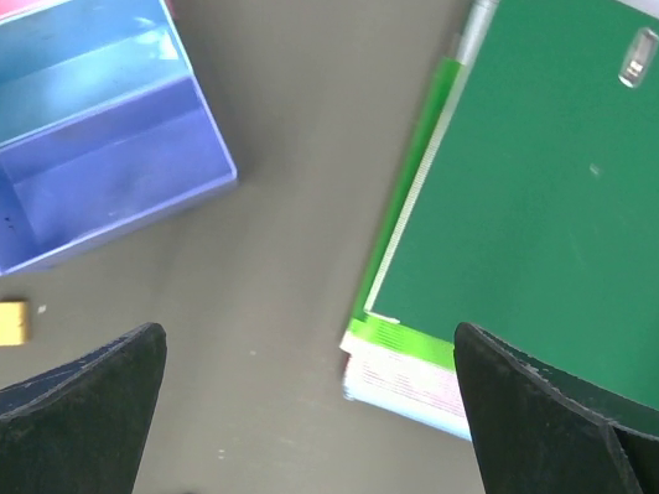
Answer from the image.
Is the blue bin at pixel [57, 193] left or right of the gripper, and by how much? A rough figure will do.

It's 20 centimeters left.

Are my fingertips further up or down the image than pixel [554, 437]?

The fingertips are further up in the image.

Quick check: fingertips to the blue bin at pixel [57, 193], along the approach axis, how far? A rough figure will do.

Still 21 centimeters.

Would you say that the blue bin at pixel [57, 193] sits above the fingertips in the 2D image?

Yes.

